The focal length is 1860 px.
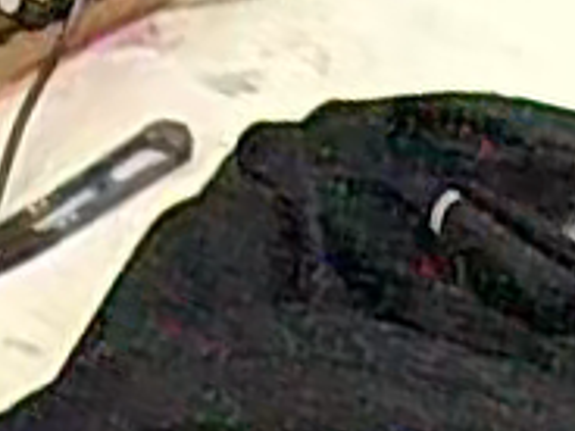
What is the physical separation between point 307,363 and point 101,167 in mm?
217

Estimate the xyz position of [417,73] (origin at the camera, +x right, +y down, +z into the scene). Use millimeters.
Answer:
(52, -57, 757)

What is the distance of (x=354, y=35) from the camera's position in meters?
0.782

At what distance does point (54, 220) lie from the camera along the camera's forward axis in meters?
0.667

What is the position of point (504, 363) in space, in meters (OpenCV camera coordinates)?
(0.057, 0.039, 0.497)

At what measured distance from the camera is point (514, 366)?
1.626 feet

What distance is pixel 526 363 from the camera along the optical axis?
1.631 ft

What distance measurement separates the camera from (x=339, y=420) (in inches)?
18.50

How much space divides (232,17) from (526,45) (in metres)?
0.123

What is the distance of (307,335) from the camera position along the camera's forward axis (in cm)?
49.8

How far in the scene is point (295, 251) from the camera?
534 millimetres

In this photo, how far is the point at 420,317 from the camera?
0.515 metres

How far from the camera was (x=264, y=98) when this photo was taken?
74.5 centimetres

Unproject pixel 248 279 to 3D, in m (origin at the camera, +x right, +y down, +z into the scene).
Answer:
(-0.011, 0.018, 0.521)
